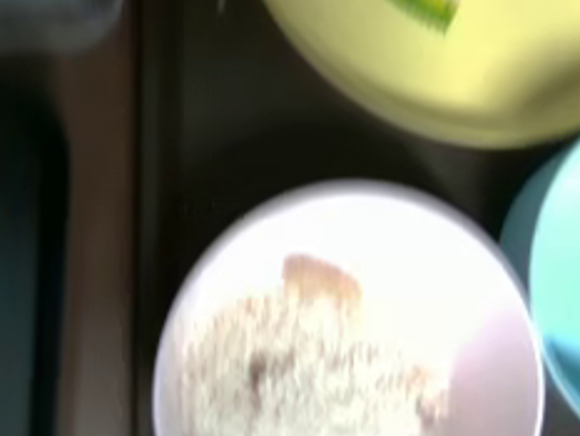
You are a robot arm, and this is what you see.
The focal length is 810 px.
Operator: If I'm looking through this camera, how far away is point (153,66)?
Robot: The depth is 0.276 m.
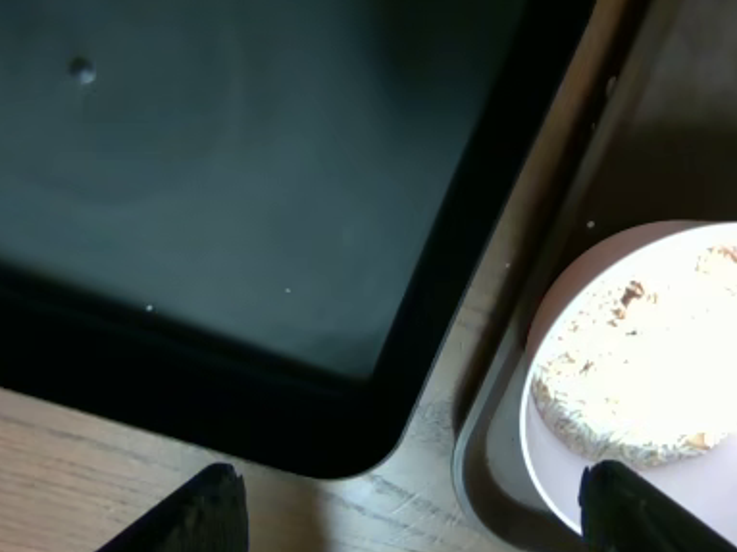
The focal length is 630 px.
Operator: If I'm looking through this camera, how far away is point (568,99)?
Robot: The depth is 0.206 m.
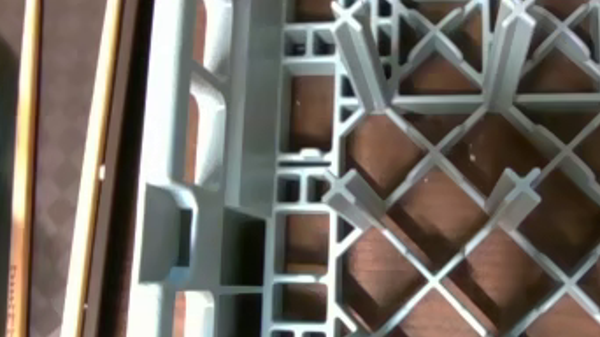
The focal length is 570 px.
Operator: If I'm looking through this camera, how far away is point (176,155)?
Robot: The depth is 0.179 m.
